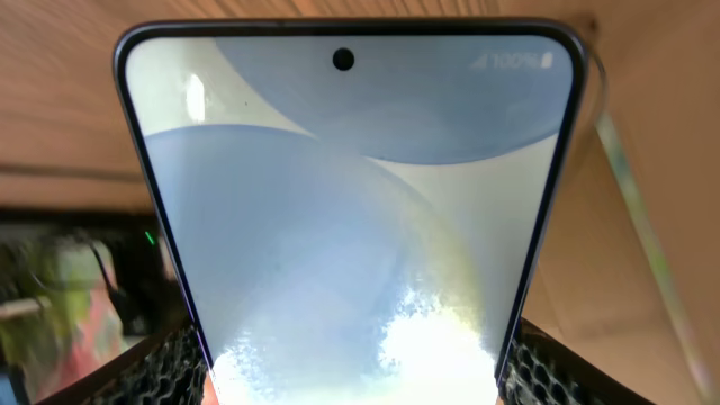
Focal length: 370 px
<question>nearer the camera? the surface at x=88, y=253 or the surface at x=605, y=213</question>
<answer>the surface at x=88, y=253</answer>
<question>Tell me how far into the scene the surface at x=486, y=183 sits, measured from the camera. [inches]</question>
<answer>3 inches</answer>
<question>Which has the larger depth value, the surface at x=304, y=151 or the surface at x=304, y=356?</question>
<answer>the surface at x=304, y=356</answer>
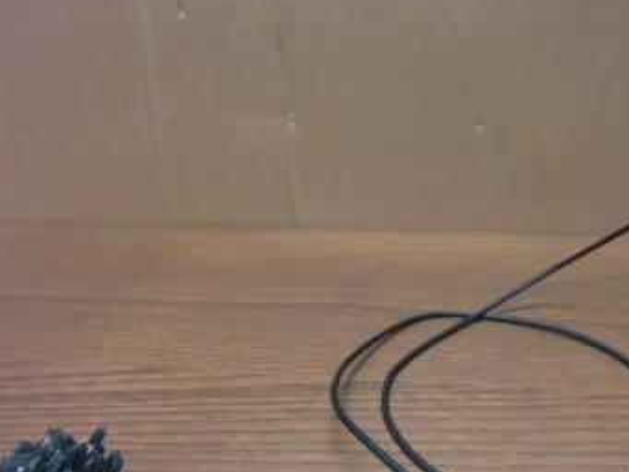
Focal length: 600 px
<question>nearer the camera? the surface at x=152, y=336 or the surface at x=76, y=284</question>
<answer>the surface at x=152, y=336</answer>
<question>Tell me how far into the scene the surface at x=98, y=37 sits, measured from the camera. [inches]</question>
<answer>25 inches</answer>
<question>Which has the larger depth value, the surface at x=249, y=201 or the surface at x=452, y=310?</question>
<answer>the surface at x=249, y=201</answer>
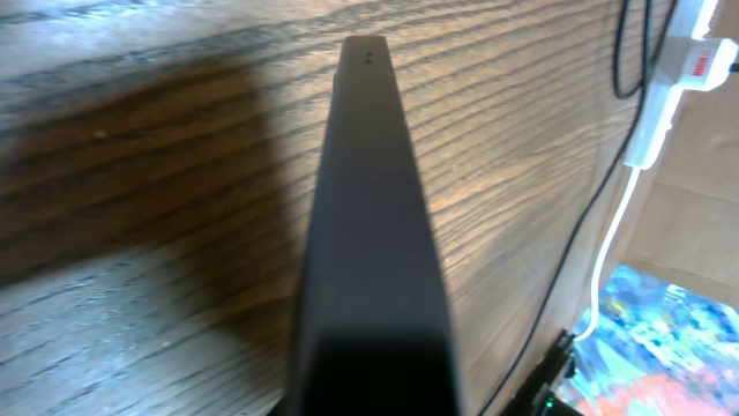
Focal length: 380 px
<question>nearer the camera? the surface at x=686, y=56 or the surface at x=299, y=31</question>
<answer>the surface at x=299, y=31</answer>
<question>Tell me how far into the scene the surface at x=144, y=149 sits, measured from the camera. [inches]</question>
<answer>3 inches</answer>
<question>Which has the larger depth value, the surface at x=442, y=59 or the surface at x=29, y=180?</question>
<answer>the surface at x=442, y=59</answer>
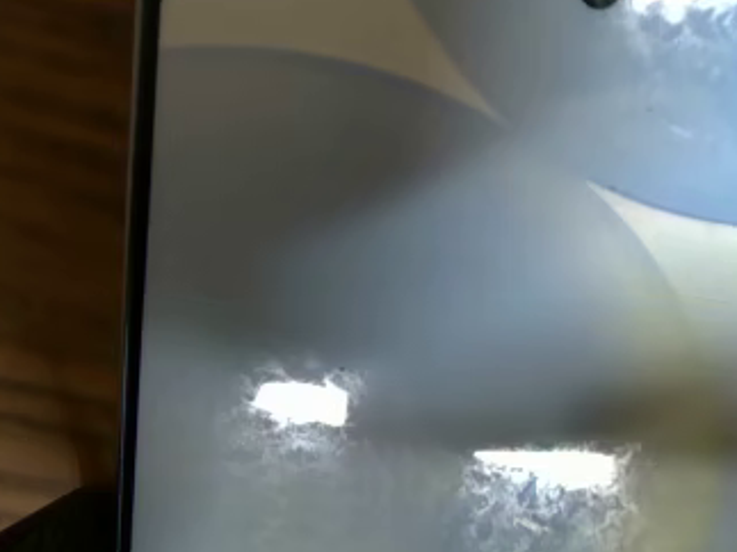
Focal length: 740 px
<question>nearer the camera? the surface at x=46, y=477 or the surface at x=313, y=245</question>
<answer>the surface at x=313, y=245</answer>
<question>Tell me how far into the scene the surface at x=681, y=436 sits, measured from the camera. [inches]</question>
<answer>3 inches</answer>
